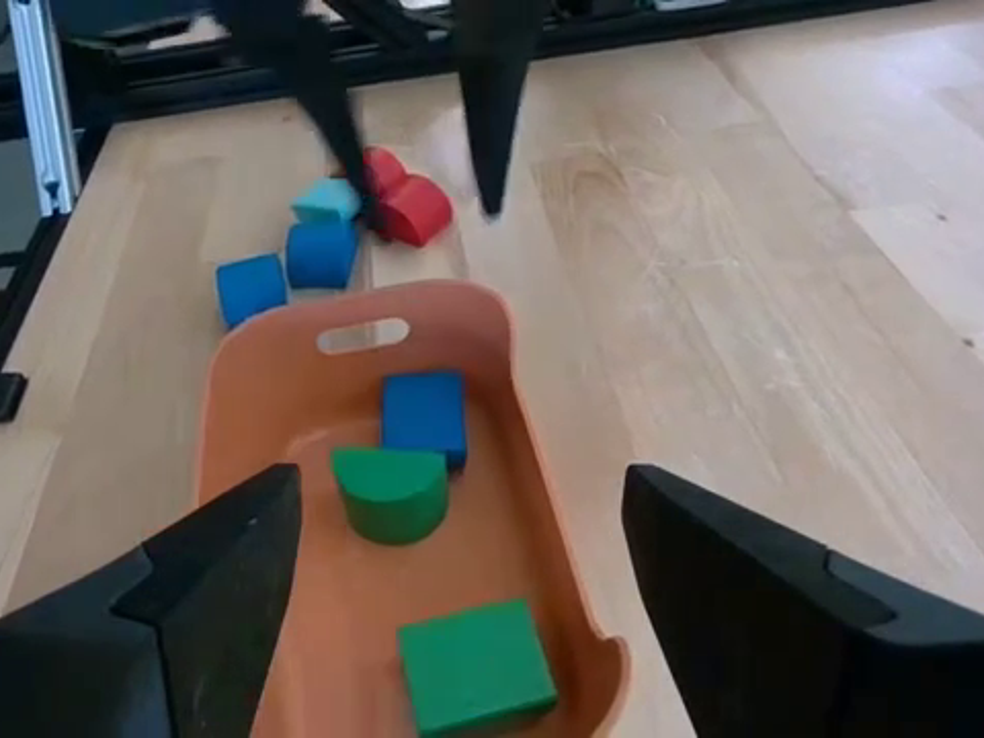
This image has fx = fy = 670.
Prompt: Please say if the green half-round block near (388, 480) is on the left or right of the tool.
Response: left

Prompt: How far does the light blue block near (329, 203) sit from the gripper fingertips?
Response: around 10.3 in

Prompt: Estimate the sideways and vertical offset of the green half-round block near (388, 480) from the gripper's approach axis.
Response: 0.6 in to the left, then 2.2 in down

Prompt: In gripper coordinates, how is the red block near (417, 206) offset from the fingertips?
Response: 0.2 in to the left, then 0.6 in up, then 9.8 in forward

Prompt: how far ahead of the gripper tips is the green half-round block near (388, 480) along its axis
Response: around 3.9 in

